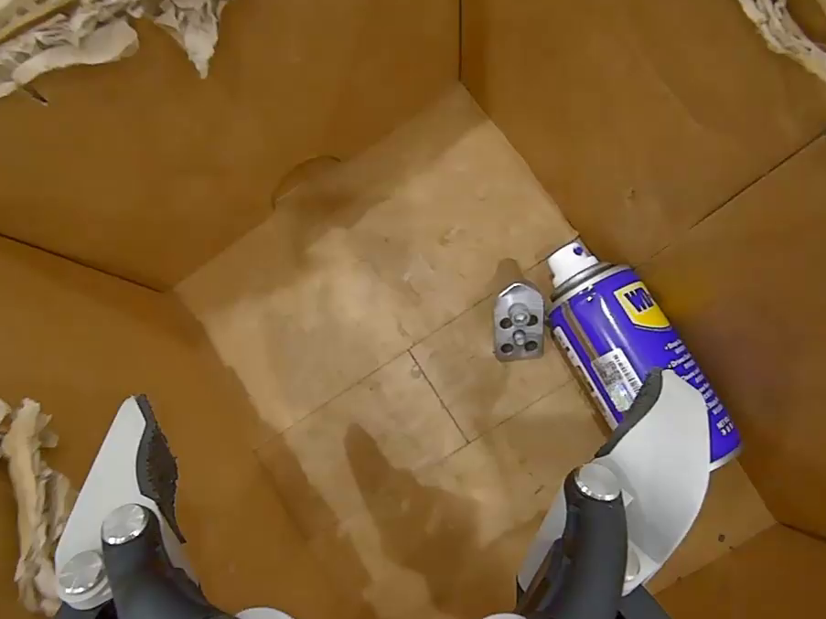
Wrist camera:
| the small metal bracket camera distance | 21.6 centimeters. |
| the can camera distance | 18.3 centimeters. |
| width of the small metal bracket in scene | 2.5 centimeters. |
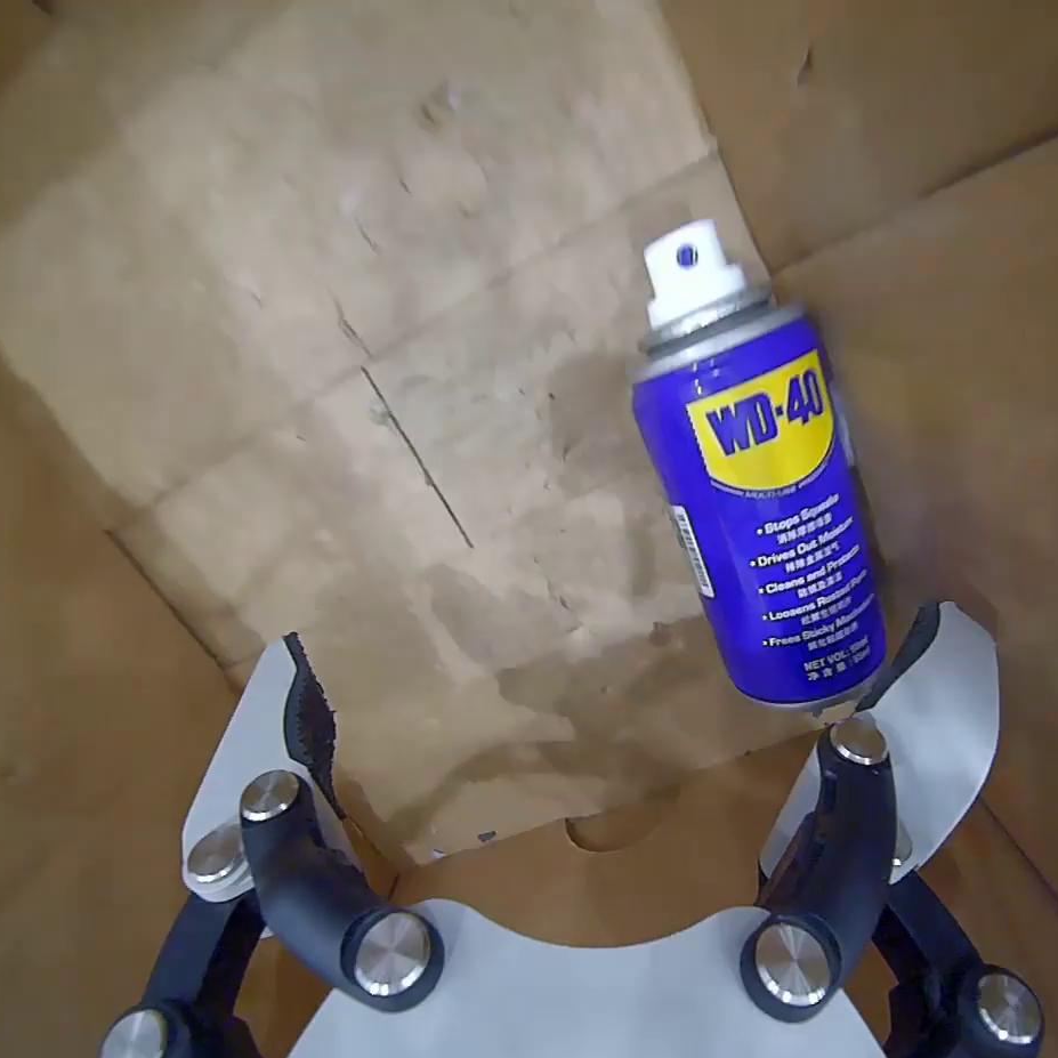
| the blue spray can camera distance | 12.0 centimeters. |
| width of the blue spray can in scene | 4.4 centimeters. |
